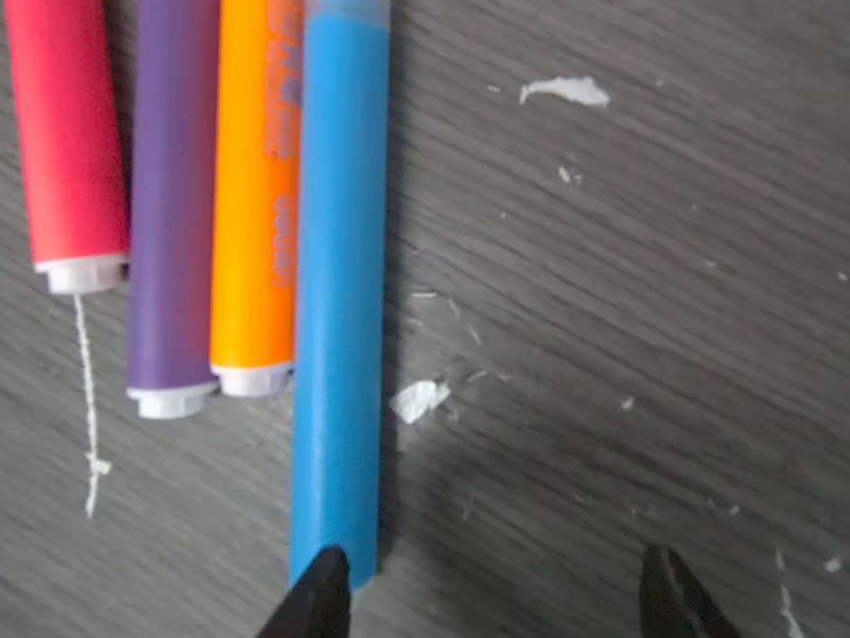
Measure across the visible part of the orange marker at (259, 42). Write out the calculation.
Physical size ≈ 1.4 cm
Edges: (221, 41), (301, 44)
Size in pixels = sqrt((301 - 221)^2 + (44 - 41)^2) = 80 px
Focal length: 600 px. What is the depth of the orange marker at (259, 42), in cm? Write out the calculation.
Depth = focal length * physical size / size in pixels = 600 * 1.4 / 80 = 10.5 cm
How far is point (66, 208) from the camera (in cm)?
11.0
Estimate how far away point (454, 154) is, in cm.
11.3
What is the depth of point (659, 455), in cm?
10.8
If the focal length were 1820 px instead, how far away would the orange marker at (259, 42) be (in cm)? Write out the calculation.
Depth = focal length * physical size / size in pixels = 1820 * 1.4 / 80 = 31.9 cm
